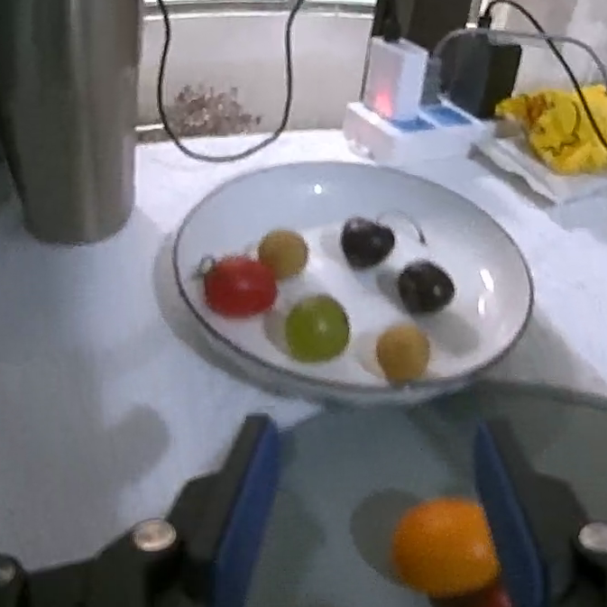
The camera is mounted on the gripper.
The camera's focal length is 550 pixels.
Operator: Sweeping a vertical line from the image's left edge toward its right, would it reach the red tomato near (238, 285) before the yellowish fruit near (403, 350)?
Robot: yes
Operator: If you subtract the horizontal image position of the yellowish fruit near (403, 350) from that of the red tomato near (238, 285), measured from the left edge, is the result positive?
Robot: no
